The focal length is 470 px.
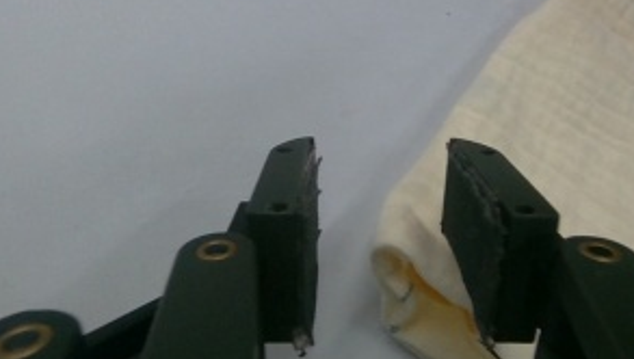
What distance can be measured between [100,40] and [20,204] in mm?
64

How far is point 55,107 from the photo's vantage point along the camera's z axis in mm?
148

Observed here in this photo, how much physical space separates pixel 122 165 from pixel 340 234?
66mm

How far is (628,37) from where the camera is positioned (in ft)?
0.595

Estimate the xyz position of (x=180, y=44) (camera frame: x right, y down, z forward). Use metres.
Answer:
(-0.046, -0.046, 0.165)

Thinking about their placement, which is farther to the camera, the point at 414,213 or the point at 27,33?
the point at 27,33

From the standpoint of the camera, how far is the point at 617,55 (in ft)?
0.573

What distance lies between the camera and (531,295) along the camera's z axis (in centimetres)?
7.6

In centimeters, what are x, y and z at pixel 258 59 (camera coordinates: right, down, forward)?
(-2.0, -4.1, 16.4)

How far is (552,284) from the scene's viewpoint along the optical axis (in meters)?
0.072

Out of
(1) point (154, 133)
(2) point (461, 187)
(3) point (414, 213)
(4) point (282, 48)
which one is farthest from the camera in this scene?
(4) point (282, 48)

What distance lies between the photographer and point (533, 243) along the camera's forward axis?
73 mm

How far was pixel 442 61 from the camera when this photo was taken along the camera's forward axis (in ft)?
0.555

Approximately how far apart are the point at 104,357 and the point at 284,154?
0.049 metres

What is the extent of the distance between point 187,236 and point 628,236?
12.6cm

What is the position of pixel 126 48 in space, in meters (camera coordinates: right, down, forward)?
(-0.063, -0.044, 0.163)

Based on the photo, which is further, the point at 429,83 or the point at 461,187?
the point at 429,83

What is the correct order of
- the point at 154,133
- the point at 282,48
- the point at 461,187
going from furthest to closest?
the point at 282,48, the point at 154,133, the point at 461,187

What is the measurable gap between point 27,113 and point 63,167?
0.079 ft

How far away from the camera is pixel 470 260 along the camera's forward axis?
0.088m

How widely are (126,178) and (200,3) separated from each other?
77 mm

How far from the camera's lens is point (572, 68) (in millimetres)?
167

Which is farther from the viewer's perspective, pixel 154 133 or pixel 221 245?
pixel 154 133
